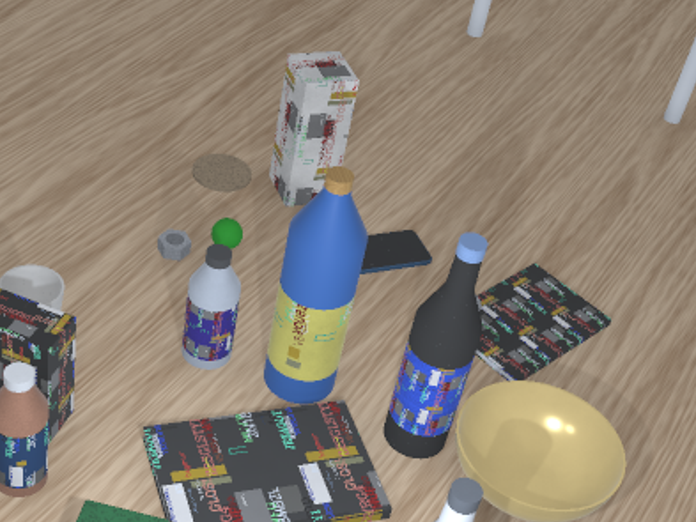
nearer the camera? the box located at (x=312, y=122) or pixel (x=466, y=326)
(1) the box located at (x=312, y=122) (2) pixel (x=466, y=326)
(2)
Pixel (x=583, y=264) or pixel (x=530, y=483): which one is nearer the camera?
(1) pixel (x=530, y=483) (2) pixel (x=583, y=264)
(1)
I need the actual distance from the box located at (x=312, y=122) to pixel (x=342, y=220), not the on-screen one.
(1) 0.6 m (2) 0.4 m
(2)
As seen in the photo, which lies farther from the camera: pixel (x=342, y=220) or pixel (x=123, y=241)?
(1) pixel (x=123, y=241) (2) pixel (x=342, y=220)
(1)
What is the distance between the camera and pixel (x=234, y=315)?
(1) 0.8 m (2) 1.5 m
(2)
